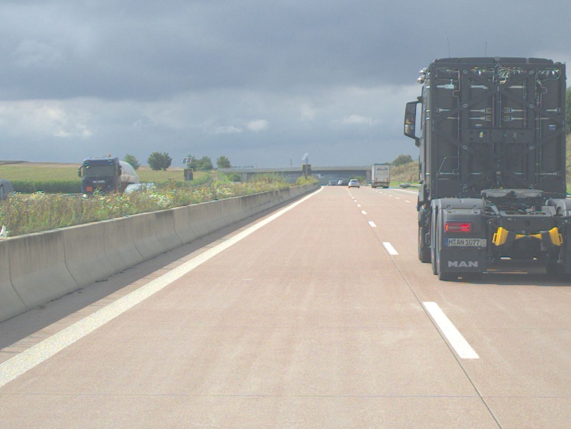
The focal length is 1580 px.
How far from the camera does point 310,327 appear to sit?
16184mm

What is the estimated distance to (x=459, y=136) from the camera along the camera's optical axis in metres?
25.6

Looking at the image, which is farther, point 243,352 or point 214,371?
point 243,352

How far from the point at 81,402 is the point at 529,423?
304cm

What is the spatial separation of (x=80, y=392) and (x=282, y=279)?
12424 millimetres

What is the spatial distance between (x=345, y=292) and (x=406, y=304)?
2008 mm

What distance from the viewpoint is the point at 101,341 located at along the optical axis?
48.2 feet

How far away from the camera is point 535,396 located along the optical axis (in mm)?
11137

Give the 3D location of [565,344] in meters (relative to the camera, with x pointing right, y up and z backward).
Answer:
(2.61, -1.20, -14.67)

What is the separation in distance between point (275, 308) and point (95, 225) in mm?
5200

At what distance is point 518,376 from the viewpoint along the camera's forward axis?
40.2ft

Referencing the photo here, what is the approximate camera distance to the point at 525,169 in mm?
25509

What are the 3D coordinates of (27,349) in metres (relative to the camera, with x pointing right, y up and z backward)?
(-2.27, -1.18, -14.05)

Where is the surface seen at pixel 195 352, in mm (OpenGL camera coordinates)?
(-780, -1189, -13813)

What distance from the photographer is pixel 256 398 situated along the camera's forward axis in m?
11.0

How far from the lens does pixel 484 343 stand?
47.9 ft

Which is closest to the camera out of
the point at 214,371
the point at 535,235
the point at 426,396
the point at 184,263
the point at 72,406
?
the point at 72,406

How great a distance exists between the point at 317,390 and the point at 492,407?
4.76 feet

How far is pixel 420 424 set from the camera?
387 inches

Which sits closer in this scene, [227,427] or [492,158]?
[227,427]

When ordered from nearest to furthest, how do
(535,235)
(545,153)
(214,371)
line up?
(214,371)
(535,235)
(545,153)

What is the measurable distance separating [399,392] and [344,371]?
1.11m
